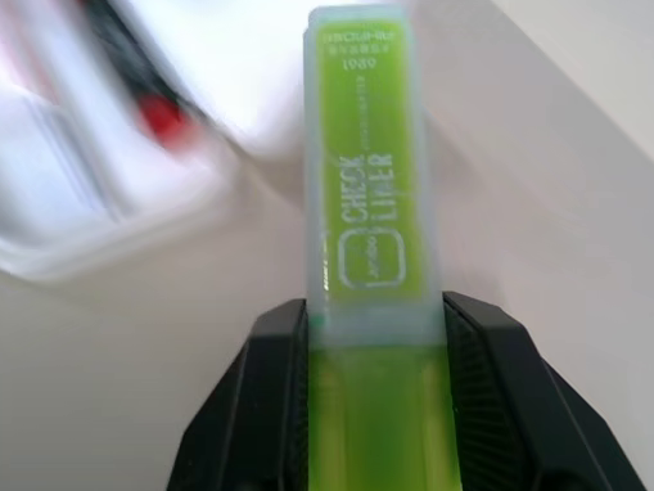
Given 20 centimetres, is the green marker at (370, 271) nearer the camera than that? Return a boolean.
True

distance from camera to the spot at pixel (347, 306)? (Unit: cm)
8.8 centimetres.

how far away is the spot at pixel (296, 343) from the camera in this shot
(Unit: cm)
7.3 centimetres.

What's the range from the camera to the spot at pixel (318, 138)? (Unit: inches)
4.0 inches.

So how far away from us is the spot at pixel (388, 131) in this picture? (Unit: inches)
4.0 inches.

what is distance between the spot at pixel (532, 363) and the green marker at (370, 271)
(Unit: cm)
3.2 centimetres.

